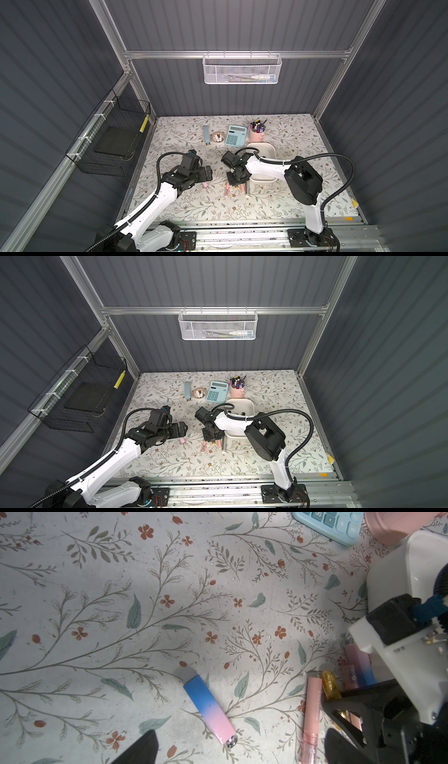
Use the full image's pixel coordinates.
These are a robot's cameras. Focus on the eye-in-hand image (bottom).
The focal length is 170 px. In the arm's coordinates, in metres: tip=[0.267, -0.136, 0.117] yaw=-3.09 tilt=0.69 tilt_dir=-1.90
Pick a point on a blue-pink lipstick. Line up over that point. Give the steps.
Blue-pink lipstick: at (209, 709)
Where the gripper would land: (216, 708)
Offset right in the image ~ -0.008 m
Offset up in the image ~ -0.001 m
Image right, in the arm's axes = (cos(yaw), sin(yaw)) = (cos(-3.09), sin(-3.09)) = (-0.999, -0.052)
Image up, in the arm's axes = (-sin(yaw), cos(yaw)) = (0.052, -0.999)
Move = offset right * image right + offset up * image up = -0.008 * (-0.999, -0.052) + (-0.001) * (0.052, -0.999) = (0.008, 0.001) m
New position = tip + move = (0.267, -0.136) + (0.008, 0.001) = (0.275, -0.135) m
Distance to move = sqrt(0.008**2 + 0.001**2) = 0.008 m
Lined up to begin with (within 0.02 m)? 0.008 < 0.02, so yes
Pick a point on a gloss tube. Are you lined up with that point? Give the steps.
Gloss tube: at (311, 723)
Where the gripper would land: (216, 708)
Offset right in the image ~ 0.119 m
Offset up in the image ~ -0.026 m
Image right, in the arm's axes = (cos(yaw), sin(yaw)) = (cos(-3.09), sin(-3.09)) = (-0.999, -0.052)
Image up, in the arm's axes = (-sin(yaw), cos(yaw)) = (0.052, -0.999)
Move = offset right * image right + offset up * image up = 0.119 * (-0.999, -0.052) + (-0.026) * (0.052, -0.999) = (-0.120, 0.020) m
New position = tip + move = (0.267, -0.136) + (-0.120, 0.020) = (0.147, -0.116) m
Distance to move = sqrt((-0.120)**2 + 0.020**2) = 0.122 m
Lined up (within 0.02 m)? 0.122 >= 0.02, so no
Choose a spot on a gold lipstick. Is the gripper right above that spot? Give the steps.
Gold lipstick: at (329, 684)
Where the gripper would land: (216, 708)
Offset right in the image ~ 0.146 m
Offset up in the image ~ 0.018 m
Image right, in the arm's axes = (cos(yaw), sin(yaw)) = (cos(-3.09), sin(-3.09)) = (-0.999, -0.052)
Image up, in the arm's axes = (-sin(yaw), cos(yaw)) = (0.052, -0.999)
Move = offset right * image right + offset up * image up = 0.146 * (-0.999, -0.052) + 0.018 * (0.052, -0.999) = (-0.145, -0.026) m
New position = tip + move = (0.267, -0.136) + (-0.145, -0.026) = (0.122, -0.162) m
Distance to move = sqrt((-0.145)**2 + (-0.026)**2) = 0.147 m
Lined up (within 0.02 m)? 0.147 >= 0.02, so no
